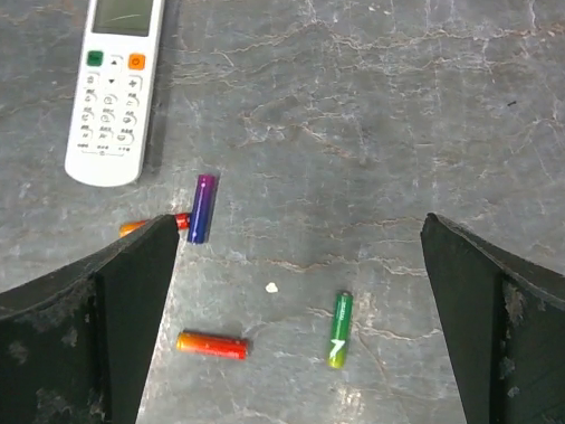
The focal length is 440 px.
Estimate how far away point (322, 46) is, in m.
0.289
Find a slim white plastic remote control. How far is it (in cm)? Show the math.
Position in the image: (121, 39)
Endpoints: (79, 68), (153, 78)
Apparent size = sqrt((153 - 79)^2 + (78 - 68)^2) = 75 px
Real size ≈ 4.7 cm
Distance = focal length * real size / apparent size = 440 * 4.7 / 75 = 27.6 cm
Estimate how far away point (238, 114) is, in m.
0.286
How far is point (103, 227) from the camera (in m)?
0.280
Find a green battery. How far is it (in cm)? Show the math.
Position in the image: (344, 300)
Endpoints: (335, 367), (344, 292)
Apparent size = sqrt((344 - 335)^2 + (367 - 292)^2) = 76 px
Real size ≈ 4.4 cm
Distance = focal length * real size / apparent size = 440 * 4.4 / 76 = 25.5 cm
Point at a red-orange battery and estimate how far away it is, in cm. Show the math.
Position in the image: (195, 344)
Endpoints: (178, 341), (247, 350)
Apparent size = sqrt((247 - 178)^2 + (350 - 341)^2) = 70 px
Real size ≈ 4.3 cm
Distance = focal length * real size / apparent size = 440 * 4.3 / 70 = 27.0 cm
